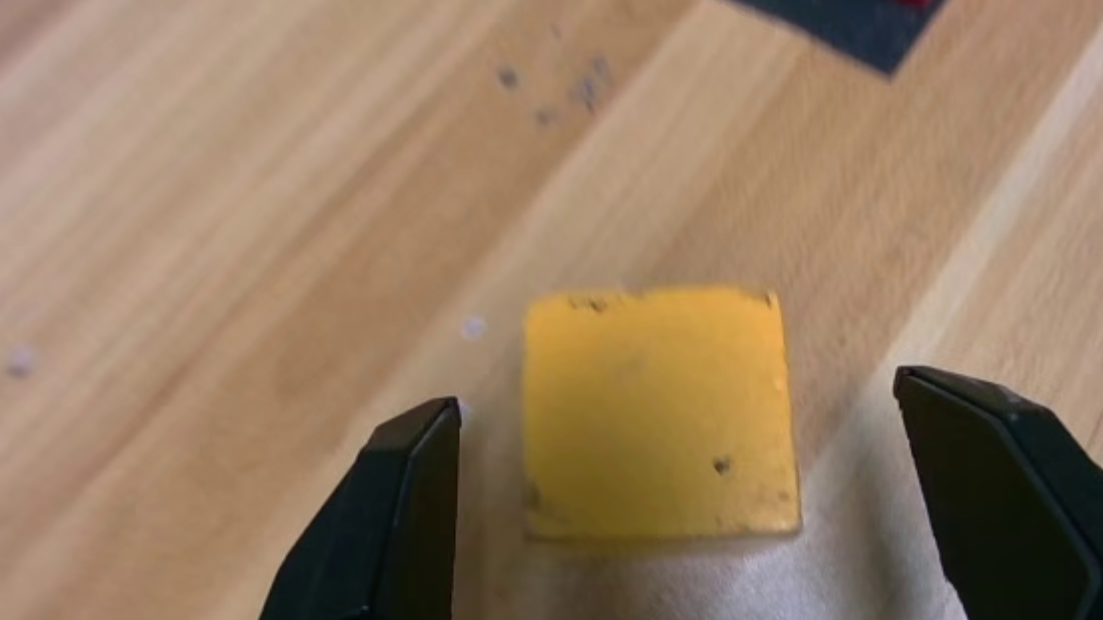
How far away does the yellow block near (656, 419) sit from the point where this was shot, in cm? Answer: 11.4
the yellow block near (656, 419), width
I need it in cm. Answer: 3.9
